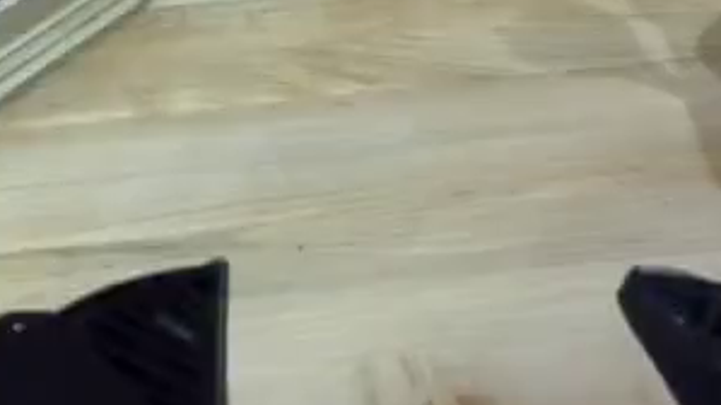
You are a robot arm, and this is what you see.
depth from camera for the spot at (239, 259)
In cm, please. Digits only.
55.7
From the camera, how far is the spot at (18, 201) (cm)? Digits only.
56.7
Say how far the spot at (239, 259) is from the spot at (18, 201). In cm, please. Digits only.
15.8
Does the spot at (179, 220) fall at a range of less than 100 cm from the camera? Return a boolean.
true
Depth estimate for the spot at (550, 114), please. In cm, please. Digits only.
60.8
